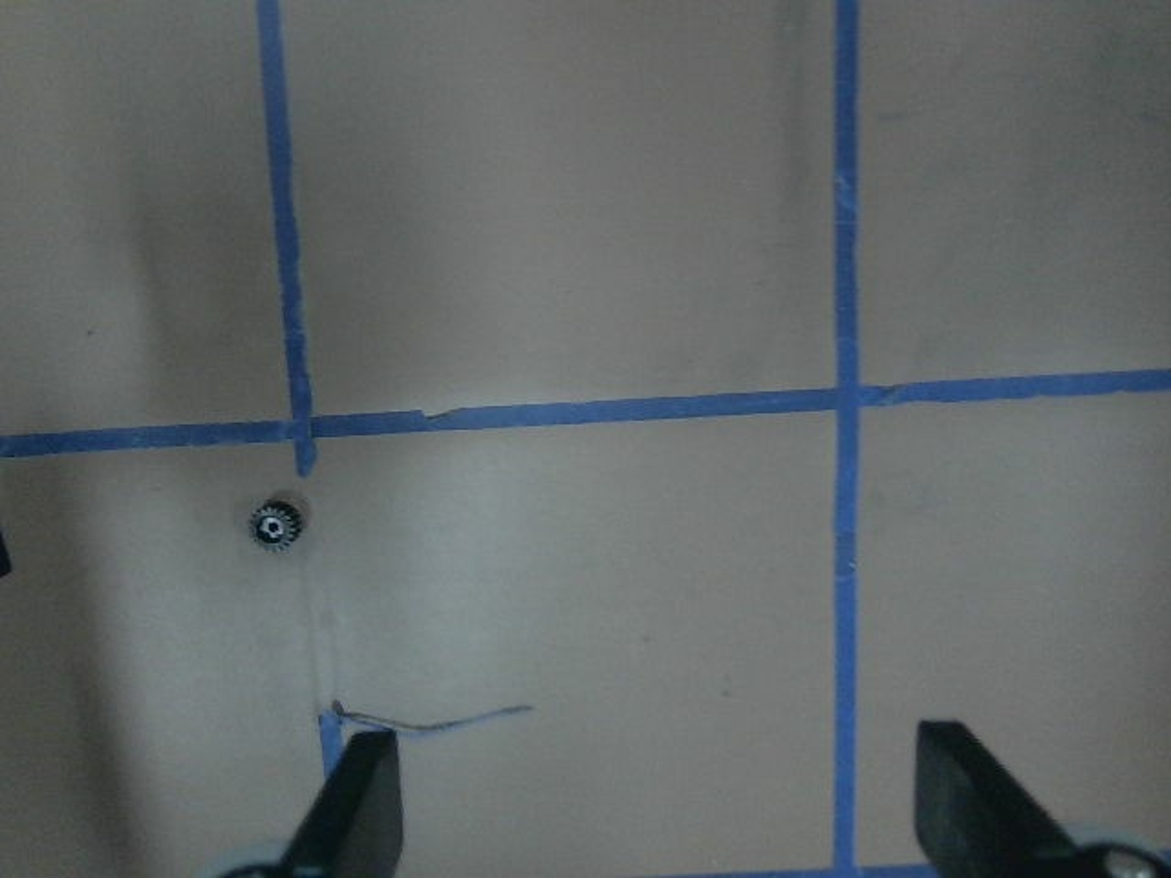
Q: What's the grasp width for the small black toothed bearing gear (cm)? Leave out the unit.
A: 2.4
